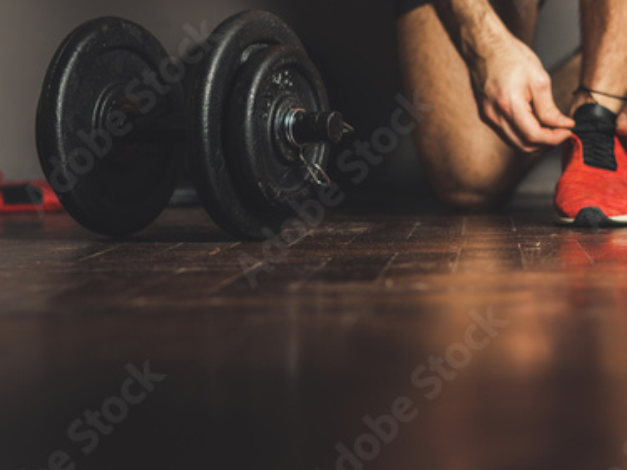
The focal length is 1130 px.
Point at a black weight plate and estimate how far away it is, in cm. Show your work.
Location: (214, 117)
Endpoints: (216, 223), (239, 14)
Apparent size = sqrt((239 - 216)**2 + (223 - 14)**2) = 210 px
True size ~ 18.7 cm
Depth = focal length * true size / apparent size = 1130 * 18.7 / 210 = 100.6 cm
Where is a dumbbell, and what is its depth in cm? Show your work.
Location: (193, 126)
Endpoints: (35, 126), (350, 129)
Apparent size = sqrt((350 - 35)**2 + (129 - 126)**2) = 315 px
True size ~ 29.5 cm
Depth = focal length * true size / apparent size = 1130 * 29.5 / 315 = 105.8 cm
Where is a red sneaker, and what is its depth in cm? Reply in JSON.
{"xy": [604, 178], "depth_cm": 111.2}
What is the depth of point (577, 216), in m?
1.095
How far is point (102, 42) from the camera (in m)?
1.079
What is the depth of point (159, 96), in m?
1.125
